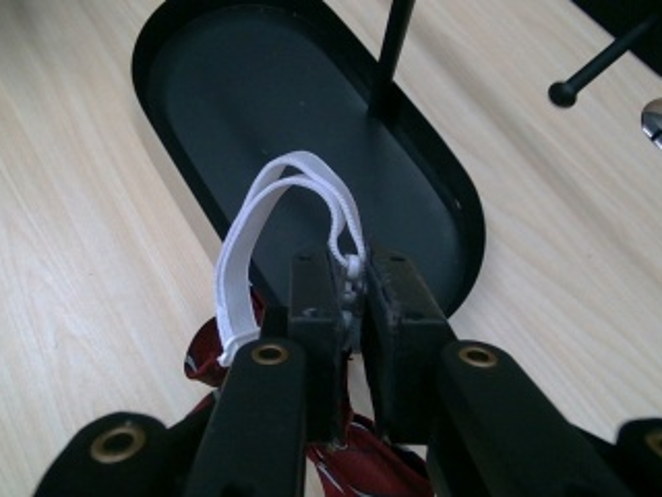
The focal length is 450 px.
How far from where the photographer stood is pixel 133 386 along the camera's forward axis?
0.875 feet

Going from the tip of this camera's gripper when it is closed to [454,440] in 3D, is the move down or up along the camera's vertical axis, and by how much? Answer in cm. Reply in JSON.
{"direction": "down", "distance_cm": 2.1}

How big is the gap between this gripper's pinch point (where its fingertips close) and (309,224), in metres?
0.193

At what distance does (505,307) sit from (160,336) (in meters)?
0.222

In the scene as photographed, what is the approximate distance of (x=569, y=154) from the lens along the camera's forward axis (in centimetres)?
33.8

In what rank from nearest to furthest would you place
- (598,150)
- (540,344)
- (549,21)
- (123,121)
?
(540,344), (123,121), (598,150), (549,21)

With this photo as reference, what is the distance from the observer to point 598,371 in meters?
0.291

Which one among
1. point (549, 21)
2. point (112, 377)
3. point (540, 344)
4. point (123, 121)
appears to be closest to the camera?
point (112, 377)

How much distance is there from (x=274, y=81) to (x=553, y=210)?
0.726 ft

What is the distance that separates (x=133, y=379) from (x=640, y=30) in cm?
28.9

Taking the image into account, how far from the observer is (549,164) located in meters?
0.335

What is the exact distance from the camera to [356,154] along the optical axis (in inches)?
12.69

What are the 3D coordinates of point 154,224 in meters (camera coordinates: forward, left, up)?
(0.298, 0.121, 0.016)

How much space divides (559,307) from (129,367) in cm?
27.7

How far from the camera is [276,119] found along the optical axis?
1.071 ft

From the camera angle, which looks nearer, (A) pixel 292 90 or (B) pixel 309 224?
(B) pixel 309 224

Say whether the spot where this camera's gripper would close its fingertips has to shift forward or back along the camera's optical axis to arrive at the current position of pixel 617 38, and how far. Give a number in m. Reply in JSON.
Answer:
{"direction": "forward", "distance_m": 0.041}

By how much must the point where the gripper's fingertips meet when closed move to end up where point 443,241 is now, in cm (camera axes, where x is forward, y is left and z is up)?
(19.6, -7.4, 1.1)

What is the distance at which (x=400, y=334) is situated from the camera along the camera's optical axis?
0.074 metres

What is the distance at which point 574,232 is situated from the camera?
12.57 inches

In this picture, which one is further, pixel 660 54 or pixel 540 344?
pixel 540 344

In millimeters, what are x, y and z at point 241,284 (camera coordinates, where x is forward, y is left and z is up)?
(155, 32, -13)

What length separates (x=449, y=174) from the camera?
1.022ft

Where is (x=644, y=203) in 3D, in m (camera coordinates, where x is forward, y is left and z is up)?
(0.330, -0.220, 0.031)

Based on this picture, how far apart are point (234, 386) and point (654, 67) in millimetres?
167

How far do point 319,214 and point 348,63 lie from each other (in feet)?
0.400
